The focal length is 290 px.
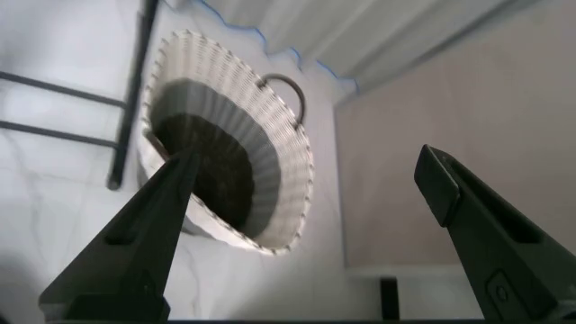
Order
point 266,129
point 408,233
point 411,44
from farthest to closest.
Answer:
point 411,44 → point 408,233 → point 266,129

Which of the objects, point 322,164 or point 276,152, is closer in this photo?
point 276,152

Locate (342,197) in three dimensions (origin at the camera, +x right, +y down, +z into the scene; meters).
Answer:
(0.255, 0.164, 1.323)

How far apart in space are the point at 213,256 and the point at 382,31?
3.677ft

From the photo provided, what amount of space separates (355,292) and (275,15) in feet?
3.939

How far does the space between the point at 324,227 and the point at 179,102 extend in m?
0.760

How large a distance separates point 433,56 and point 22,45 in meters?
1.372

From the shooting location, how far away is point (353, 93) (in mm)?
1602

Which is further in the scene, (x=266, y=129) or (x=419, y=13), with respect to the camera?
(x=419, y=13)

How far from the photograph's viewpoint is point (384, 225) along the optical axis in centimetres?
112.5

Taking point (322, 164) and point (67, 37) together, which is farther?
point (322, 164)

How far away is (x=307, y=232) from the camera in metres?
1.184

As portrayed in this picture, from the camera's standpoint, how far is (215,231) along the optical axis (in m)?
0.618

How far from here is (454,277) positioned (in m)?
1.030

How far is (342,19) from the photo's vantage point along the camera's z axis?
117.5 centimetres

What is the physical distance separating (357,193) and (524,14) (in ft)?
2.685

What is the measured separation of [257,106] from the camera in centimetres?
75.9

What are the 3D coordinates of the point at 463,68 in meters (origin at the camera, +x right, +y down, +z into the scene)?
(0.624, -0.323, 1.018)

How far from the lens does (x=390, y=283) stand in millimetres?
1258

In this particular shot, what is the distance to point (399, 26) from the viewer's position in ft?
3.993

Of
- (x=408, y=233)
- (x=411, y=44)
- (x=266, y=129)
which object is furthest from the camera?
(x=411, y=44)

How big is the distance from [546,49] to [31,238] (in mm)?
1504

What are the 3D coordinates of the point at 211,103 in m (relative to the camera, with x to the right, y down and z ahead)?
(-0.210, -0.164, 0.830)
